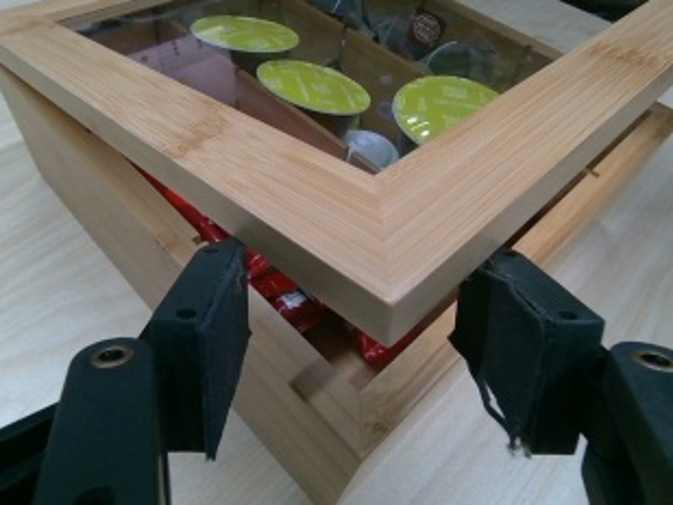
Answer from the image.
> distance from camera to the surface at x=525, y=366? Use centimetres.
7.4 cm
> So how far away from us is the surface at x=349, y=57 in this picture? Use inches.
9.8 in
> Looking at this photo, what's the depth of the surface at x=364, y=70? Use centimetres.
24.3 cm
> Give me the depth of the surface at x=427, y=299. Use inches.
3.2 in
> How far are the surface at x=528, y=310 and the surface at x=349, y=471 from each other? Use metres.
0.074 m
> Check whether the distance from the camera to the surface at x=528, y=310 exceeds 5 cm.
Yes
